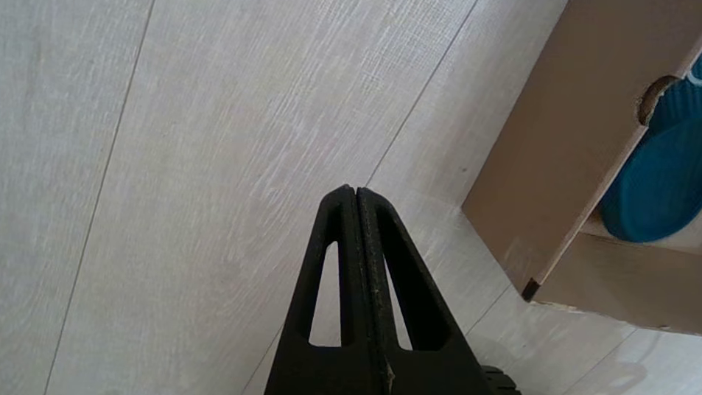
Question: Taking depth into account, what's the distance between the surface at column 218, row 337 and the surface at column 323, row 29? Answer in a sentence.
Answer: I'd say 0.278 m.

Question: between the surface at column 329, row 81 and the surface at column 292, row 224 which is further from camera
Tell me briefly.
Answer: Looks like the surface at column 292, row 224.

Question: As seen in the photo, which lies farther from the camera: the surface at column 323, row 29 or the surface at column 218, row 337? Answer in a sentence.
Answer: The surface at column 218, row 337 is the farther one.

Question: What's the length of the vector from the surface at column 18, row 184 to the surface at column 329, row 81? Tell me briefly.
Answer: Around 0.225 m.

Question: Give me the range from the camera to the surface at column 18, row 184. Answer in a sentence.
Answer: Its depth is about 0.312 m.

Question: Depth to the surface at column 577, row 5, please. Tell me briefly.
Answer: Roughly 0.329 m.

